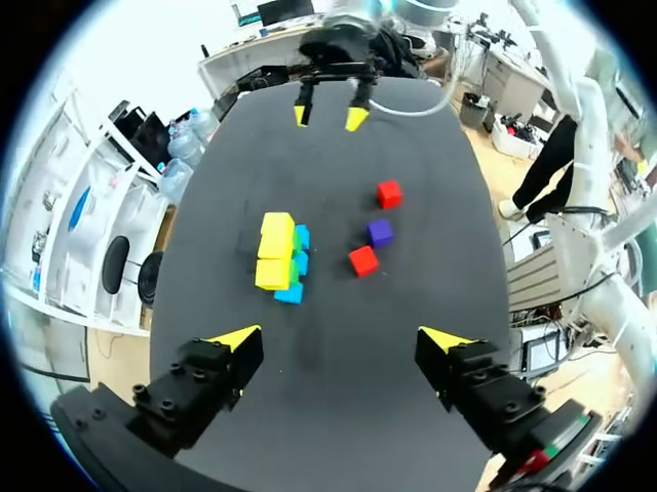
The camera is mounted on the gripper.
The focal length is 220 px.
* **the point at x=371, y=172 farther than the point at x=275, y=379 by:** 10.8 cm
* **the point at x=169, y=174 farther than the point at x=351, y=182 by:** 64.7 cm
* **the point at x=248, y=105 farther than the point at x=194, y=284 by:** 20.3 cm
* **the point at x=371, y=172 / the point at x=351, y=182 distance:** 4.3 cm
* **the point at x=412, y=240 depth value:** 32.4 cm
* **point-to-point distance the point at x=412, y=240–the point at x=169, y=174:** 147.2 cm
